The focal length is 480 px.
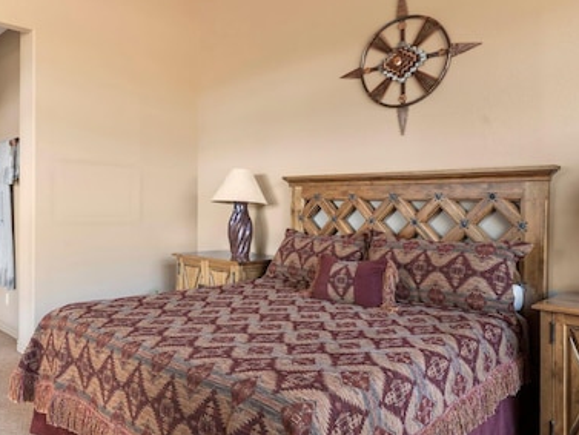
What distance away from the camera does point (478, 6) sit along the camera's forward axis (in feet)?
9.47

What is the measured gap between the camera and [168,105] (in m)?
4.63

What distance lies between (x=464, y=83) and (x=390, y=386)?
2.07 metres

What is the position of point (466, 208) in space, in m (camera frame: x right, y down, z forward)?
(1.08, -0.06, 2.95)

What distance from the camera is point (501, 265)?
2.50 metres

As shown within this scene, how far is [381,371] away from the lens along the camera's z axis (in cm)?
166

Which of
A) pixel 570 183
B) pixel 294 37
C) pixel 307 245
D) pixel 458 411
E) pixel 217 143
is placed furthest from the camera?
pixel 217 143

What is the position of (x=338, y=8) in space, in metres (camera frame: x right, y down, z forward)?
(0.38, -1.62, 3.62)

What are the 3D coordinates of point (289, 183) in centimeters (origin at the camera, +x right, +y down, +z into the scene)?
(0, -29, 395)

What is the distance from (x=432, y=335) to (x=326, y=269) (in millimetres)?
902

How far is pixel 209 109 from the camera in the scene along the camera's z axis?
475 cm

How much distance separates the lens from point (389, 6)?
10.8 feet

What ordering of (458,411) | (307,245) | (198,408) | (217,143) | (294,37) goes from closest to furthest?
(198,408) → (458,411) → (307,245) → (294,37) → (217,143)

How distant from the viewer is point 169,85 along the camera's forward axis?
464 centimetres

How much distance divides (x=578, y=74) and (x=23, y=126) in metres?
3.93

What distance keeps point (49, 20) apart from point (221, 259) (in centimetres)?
238

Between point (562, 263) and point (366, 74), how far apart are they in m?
1.78

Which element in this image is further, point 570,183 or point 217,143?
point 217,143

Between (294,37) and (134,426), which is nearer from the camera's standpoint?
(134,426)

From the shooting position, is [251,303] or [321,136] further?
[321,136]

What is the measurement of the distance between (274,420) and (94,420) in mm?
1049

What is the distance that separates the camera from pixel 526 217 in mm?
2680

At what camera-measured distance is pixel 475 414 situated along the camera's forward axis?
6.66ft
